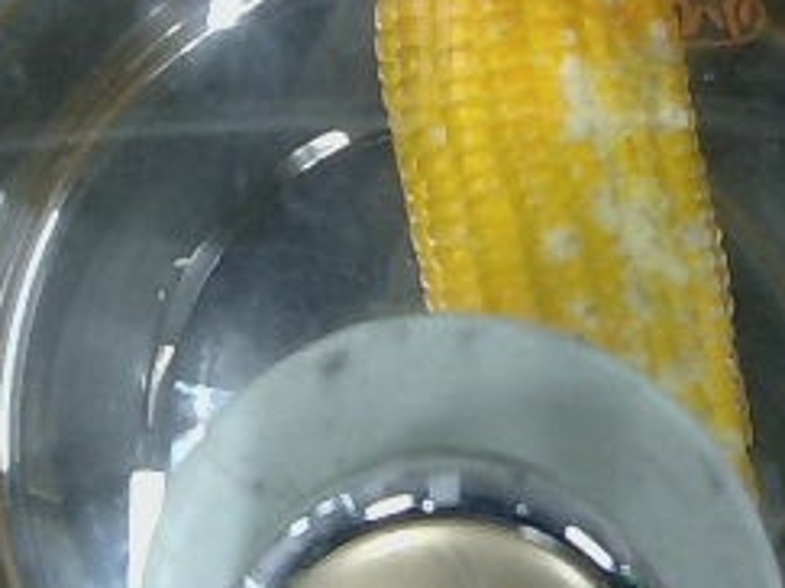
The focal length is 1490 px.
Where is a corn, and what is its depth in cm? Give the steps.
Position in the image: (531, 59)
Edges: (415, 236), (707, 178)
Apparent span = sqrt((707 - 415)^2 + (236 - 178)^2) = 298 px
Real span ≈ 4.9 cm
Depth = focal length * real span / apparent span = 1490 * 4.9 / 298 = 24.5 cm
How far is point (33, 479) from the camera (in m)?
0.265
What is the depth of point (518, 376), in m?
0.157
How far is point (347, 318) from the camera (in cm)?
28.5
